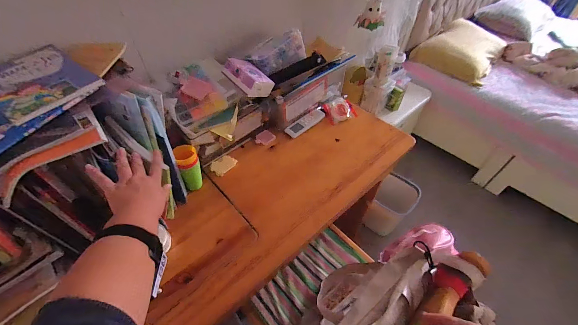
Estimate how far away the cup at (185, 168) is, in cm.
68.2
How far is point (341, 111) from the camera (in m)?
0.919
